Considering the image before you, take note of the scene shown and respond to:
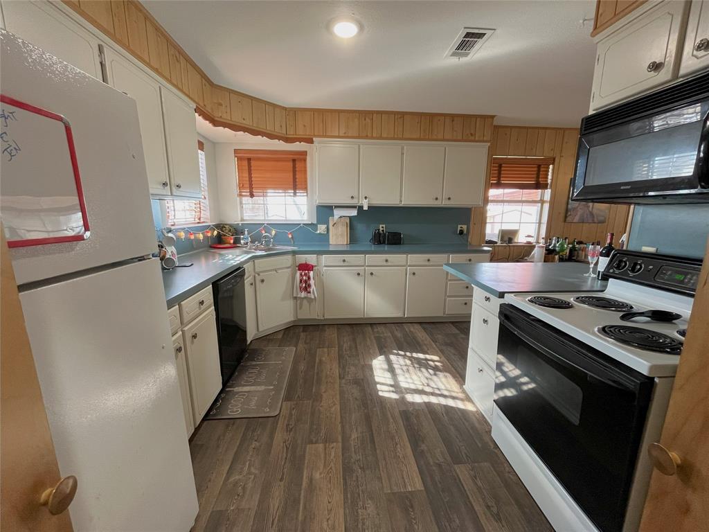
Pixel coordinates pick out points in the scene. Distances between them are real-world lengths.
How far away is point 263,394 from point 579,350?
1.94 m

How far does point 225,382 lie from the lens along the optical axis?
2160mm

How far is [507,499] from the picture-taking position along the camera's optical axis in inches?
54.3

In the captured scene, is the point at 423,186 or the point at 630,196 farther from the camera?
the point at 423,186

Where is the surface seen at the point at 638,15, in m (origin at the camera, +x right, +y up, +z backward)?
(1.19, 1.05, -1.21)

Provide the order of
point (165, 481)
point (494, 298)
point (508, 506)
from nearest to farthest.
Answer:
point (165, 481) → point (508, 506) → point (494, 298)

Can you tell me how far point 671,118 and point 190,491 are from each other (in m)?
2.32

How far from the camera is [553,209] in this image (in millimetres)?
3906

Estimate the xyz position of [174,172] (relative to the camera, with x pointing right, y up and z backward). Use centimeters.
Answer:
(-123, 64, -197)

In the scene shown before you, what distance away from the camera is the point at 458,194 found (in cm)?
347

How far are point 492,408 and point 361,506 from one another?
950 millimetres

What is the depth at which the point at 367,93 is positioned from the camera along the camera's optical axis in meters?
2.78

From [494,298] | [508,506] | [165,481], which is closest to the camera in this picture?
[165,481]

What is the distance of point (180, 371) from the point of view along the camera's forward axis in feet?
4.95

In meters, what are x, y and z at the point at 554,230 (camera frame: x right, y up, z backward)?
(2.76, 0.49, -3.97)

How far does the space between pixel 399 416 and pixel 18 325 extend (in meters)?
1.92

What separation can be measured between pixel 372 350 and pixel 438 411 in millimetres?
944

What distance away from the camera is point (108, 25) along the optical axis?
137 centimetres

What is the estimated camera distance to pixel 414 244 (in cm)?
377

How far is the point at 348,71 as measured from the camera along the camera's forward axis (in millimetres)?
2336

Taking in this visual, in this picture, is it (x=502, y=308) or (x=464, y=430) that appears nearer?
(x=502, y=308)

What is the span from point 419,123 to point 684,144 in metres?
2.66

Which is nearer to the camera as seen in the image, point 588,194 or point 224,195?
point 588,194
